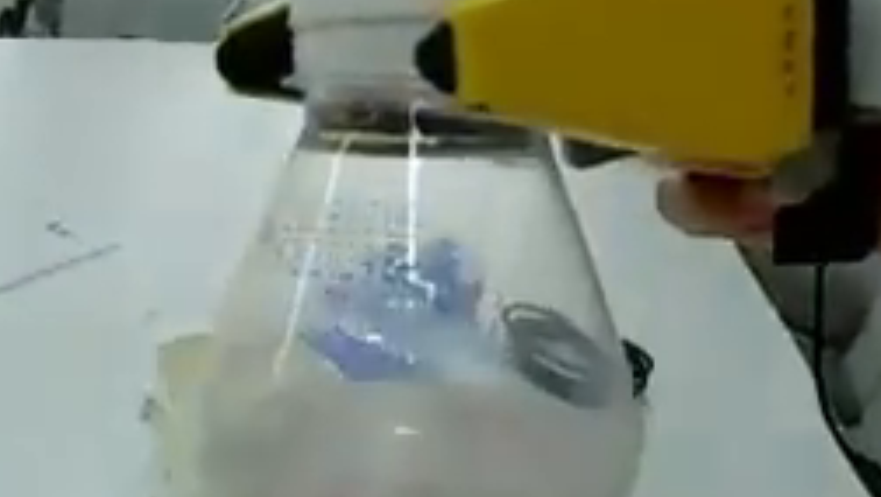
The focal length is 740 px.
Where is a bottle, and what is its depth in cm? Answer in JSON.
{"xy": [417, 425], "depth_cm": 7.1}
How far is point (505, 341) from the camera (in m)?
0.07
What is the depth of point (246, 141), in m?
0.83
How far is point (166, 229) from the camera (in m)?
0.52
